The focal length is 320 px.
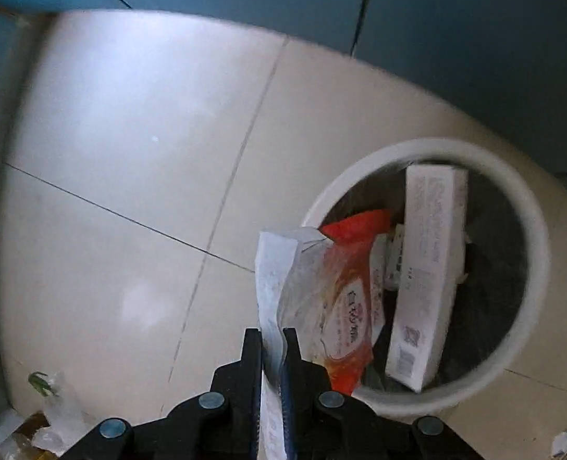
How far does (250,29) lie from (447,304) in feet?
1.575

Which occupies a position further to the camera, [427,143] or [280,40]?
[280,40]

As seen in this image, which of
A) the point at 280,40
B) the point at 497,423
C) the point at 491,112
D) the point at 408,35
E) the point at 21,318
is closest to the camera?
the point at 408,35

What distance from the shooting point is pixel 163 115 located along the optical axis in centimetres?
49.4

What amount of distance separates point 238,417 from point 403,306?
236 mm

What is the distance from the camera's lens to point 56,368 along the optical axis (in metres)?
0.642

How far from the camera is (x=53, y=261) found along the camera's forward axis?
1.909ft

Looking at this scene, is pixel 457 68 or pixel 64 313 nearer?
pixel 457 68

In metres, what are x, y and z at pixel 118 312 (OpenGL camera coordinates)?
(-0.341, -0.168, -0.576)

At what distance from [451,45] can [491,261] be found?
0.226 metres

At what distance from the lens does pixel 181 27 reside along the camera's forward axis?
0.458 m

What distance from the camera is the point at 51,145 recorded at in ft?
1.751

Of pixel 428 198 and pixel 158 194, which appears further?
pixel 158 194

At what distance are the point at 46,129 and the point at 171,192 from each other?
363mm

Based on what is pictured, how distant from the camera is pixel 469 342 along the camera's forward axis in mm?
285

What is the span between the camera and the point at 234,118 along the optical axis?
1.579 feet

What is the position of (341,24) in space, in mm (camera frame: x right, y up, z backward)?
(68, 233, -301)

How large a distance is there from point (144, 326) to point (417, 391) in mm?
518

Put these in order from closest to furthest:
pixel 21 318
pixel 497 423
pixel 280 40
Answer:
pixel 280 40 → pixel 497 423 → pixel 21 318

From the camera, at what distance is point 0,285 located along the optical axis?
0.627 meters

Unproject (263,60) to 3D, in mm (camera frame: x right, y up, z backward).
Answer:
(-28, 272, -456)

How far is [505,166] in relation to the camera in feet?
0.708

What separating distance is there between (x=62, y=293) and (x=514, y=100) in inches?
34.66
